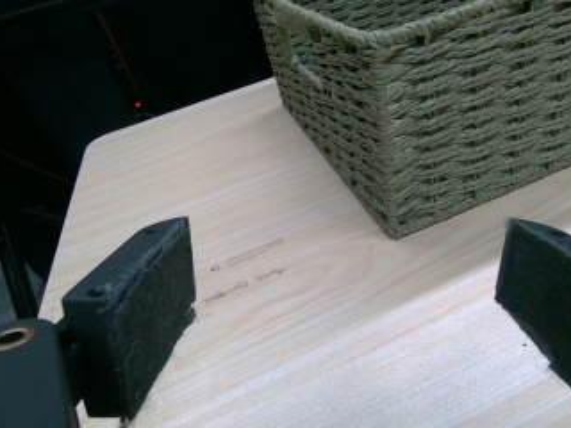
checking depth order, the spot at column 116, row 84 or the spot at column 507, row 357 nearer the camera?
spot at column 507, row 357
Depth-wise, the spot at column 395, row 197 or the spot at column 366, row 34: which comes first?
spot at column 366, row 34
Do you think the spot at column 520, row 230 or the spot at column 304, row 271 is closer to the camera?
spot at column 520, row 230
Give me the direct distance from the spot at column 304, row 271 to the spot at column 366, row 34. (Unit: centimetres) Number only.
13.7
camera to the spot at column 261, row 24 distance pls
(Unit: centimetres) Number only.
37.7
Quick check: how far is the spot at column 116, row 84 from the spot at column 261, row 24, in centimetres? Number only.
95.4
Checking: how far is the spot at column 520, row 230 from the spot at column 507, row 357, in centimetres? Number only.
11.1
